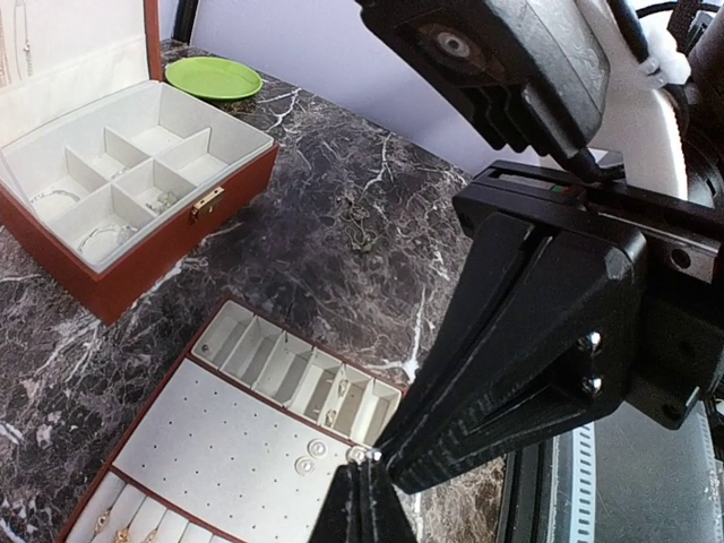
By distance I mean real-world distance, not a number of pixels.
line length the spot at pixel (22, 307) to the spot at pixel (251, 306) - 19 cm.
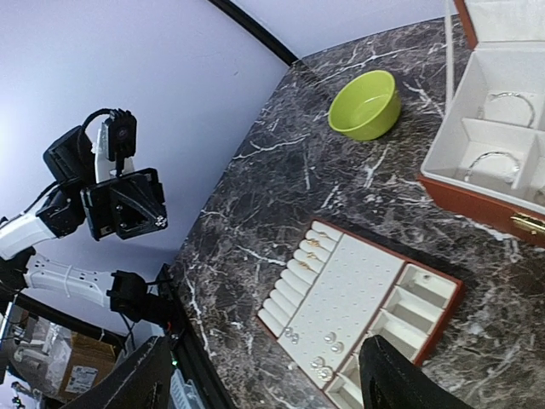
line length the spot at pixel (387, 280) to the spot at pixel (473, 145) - 17 cm.
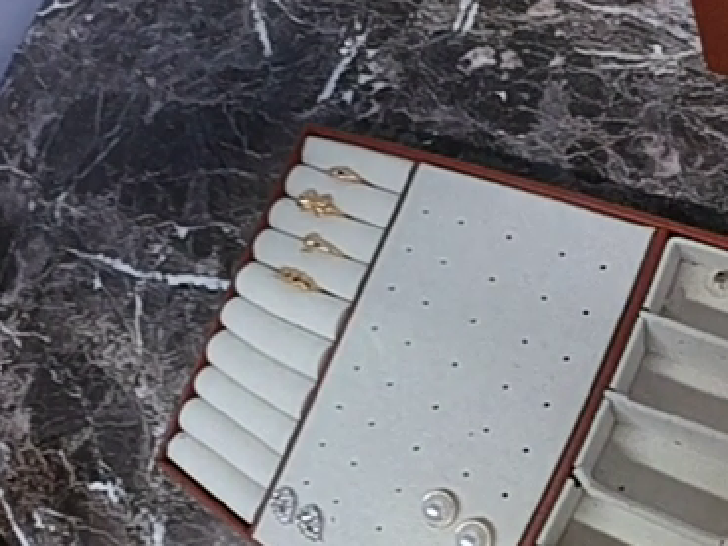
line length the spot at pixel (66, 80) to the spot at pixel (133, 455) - 31 cm.
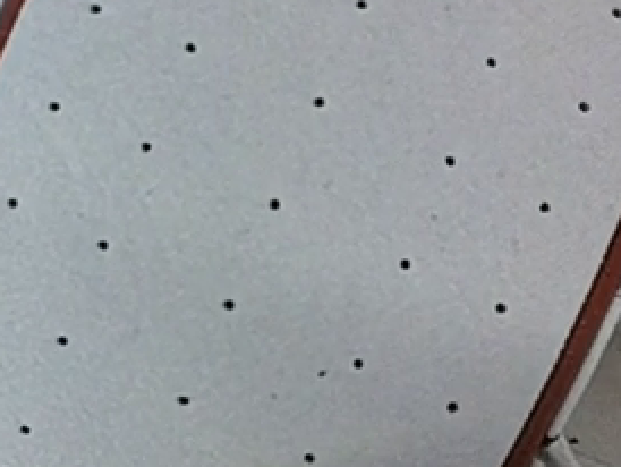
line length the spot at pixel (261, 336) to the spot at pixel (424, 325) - 2 cm.
